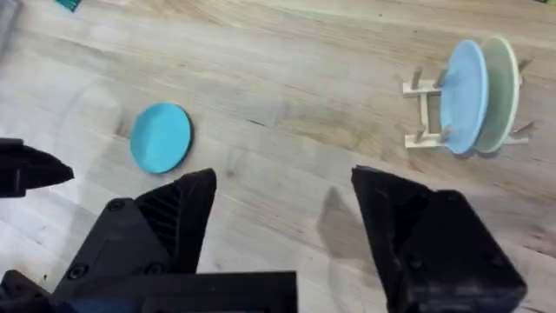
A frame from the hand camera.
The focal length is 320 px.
[INFO] the cream-yellow round plate at <500, 91> vs the small natural-wood dish rack at <424, 113> closest: The cream-yellow round plate.
[INFO] point <60, 32> z distance from camera: 643 mm.
[INFO] point <537, 253> distance from viewpoint: 337 mm.
[INFO] the cream-yellow round plate at <500, 91> ↔ the small natural-wood dish rack at <424, 113> distance: 103 mm.
[INFO] lens-to-point <148, 87> distance: 545 mm.
